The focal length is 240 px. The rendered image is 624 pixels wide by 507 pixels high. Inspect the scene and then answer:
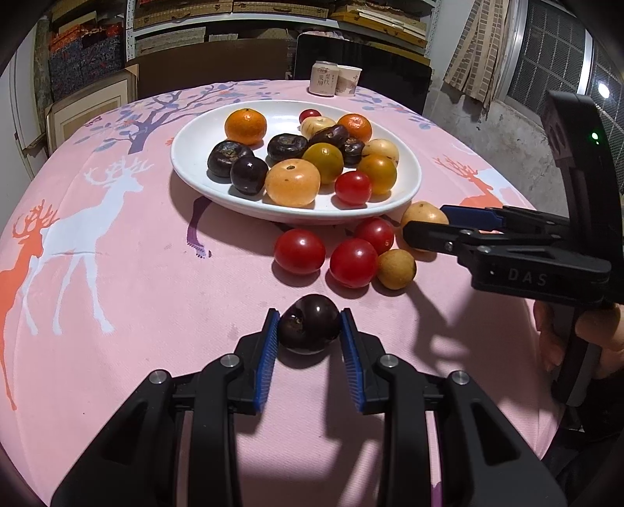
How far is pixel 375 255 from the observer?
146 millimetres

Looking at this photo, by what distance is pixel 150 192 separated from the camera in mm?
189

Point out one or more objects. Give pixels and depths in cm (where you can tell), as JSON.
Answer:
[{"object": "pink counter", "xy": [129, 296], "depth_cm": 12.3}, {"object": "pear", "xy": [422, 218]}, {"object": "dark plum", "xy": [308, 330], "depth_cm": 10.6}, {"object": "small tan fruit", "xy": [396, 268], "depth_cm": 14.5}]

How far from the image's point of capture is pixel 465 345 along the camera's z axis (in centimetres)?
13.4

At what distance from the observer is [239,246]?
16.4 centimetres

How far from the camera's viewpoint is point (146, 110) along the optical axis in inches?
13.64

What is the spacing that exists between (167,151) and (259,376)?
28.4 centimetres

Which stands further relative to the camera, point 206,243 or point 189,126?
point 189,126

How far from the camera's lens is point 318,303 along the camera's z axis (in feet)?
0.362

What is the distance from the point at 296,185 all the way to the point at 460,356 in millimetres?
167

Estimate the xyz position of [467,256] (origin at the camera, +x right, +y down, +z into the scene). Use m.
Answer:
(0.083, 0.000, 0.105)

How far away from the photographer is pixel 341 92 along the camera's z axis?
50.7 cm

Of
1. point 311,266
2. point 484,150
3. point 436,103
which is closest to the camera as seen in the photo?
point 311,266

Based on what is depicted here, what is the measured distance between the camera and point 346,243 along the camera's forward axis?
0.480ft

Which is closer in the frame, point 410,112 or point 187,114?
point 187,114

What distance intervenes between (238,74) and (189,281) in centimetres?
133.5

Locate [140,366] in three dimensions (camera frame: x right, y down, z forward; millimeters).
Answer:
(-92, 60, 98)

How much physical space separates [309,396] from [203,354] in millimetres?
60
